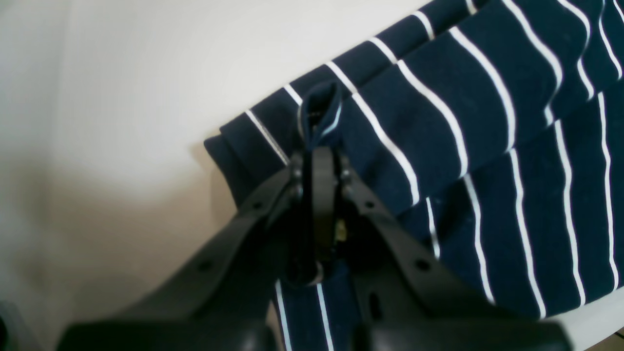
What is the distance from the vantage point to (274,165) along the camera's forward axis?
0.15 metres

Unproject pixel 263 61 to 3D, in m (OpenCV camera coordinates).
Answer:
(-0.031, -0.068, 0.154)

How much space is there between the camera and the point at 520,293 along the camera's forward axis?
0.17m

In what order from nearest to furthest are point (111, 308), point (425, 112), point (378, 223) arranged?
point (378, 223), point (425, 112), point (111, 308)

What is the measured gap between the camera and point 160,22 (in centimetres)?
16.0

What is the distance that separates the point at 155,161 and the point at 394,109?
152 mm

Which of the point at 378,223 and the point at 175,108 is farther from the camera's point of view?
the point at 175,108

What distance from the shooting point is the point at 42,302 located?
20.3 centimetres

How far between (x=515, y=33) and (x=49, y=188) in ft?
1.02

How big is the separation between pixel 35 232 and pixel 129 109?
126 millimetres

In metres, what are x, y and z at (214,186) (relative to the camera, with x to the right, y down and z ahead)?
(-0.065, 0.005, 0.169)

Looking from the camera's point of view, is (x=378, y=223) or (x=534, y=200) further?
(x=534, y=200)

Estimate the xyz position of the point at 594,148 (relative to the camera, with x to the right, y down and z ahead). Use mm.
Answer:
(165, -18, 155)

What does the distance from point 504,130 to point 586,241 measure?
0.313 ft

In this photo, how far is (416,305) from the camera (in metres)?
0.06

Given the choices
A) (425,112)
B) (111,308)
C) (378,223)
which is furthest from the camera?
(111,308)

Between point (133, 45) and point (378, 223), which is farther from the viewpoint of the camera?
point (133, 45)

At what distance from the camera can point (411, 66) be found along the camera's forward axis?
0.14 metres

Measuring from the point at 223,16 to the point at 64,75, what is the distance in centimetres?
11.9

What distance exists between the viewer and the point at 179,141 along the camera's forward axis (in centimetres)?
16.8

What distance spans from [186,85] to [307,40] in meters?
0.08

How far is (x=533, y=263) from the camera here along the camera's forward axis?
0.548 ft

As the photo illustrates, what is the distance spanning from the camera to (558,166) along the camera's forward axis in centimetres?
15.9
